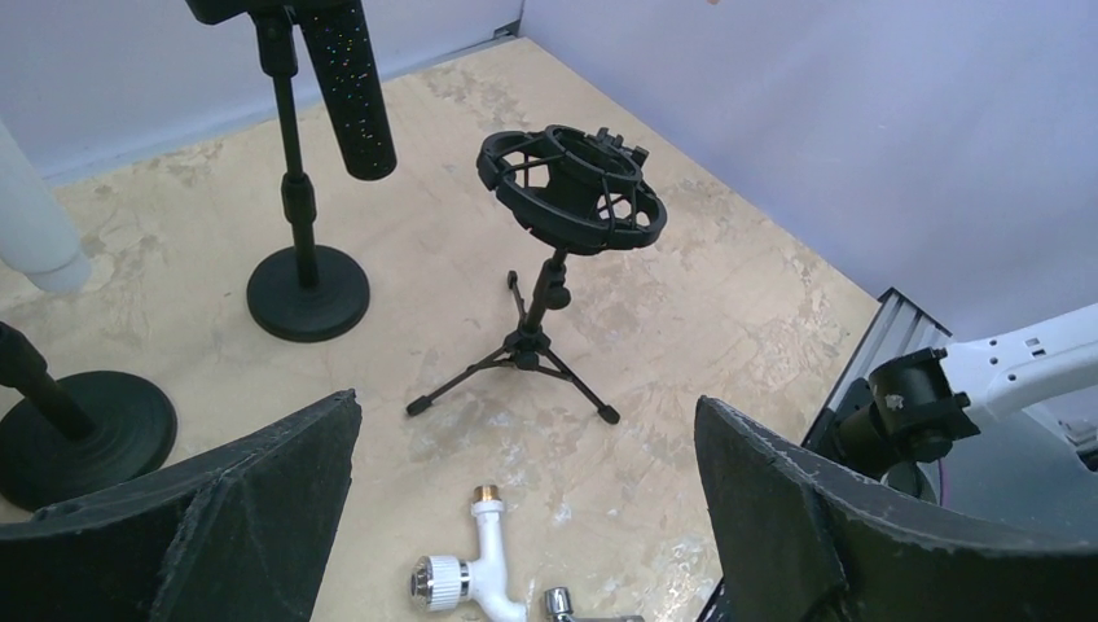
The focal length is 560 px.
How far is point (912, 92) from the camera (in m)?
0.650
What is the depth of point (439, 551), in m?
0.442
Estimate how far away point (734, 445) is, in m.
0.116
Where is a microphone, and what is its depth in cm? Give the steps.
Position in the image: (356, 115)
Edges: (324, 97), (379, 83)
Size in the image = sqrt((379 - 324)^2 + (97 - 83)^2) = 57 px
Actual size: about 3.7 cm
Depth = focal length * actual size / size in the image = 560 * 3.7 / 57 = 36.4 cm
